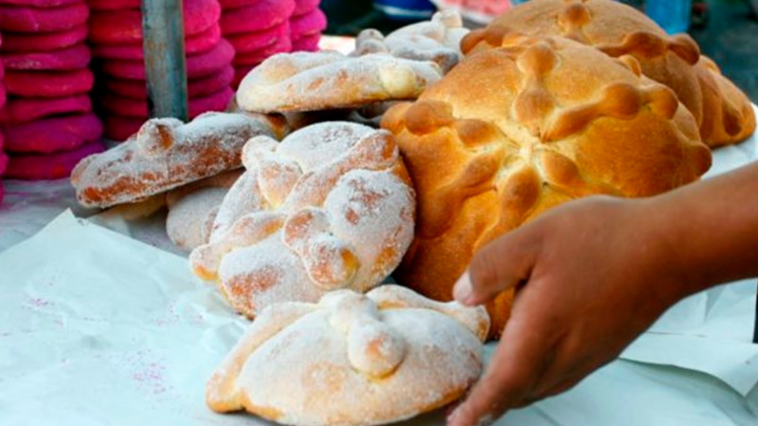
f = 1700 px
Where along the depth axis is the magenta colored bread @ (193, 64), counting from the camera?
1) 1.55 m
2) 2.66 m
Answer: 1) 1.55 m
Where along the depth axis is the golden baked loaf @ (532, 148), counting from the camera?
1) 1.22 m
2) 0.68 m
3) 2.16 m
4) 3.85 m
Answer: 1) 1.22 m
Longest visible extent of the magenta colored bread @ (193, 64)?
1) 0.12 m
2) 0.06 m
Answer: 1) 0.12 m
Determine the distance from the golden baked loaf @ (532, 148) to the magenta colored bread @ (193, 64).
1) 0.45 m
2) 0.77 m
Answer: 1) 0.45 m
